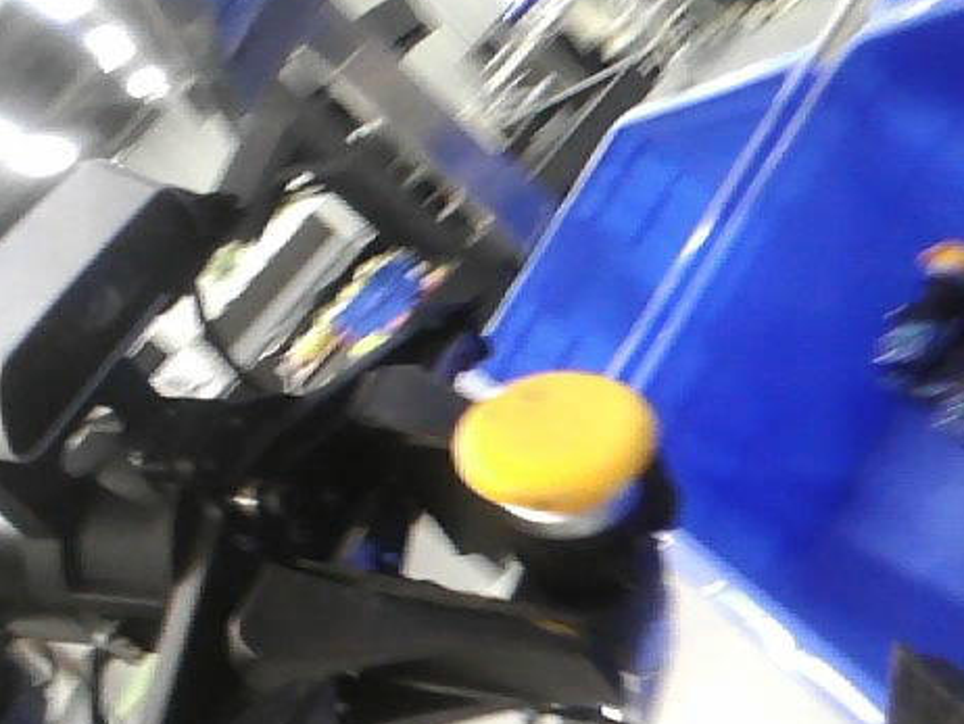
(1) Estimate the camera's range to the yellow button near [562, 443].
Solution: 18.9 centimeters.
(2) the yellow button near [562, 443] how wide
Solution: 3.9 centimeters.
